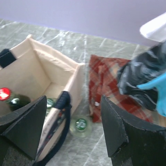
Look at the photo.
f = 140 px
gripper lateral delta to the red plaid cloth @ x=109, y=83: Right: 12.3 centimeters
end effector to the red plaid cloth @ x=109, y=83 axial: 24.0 centimeters
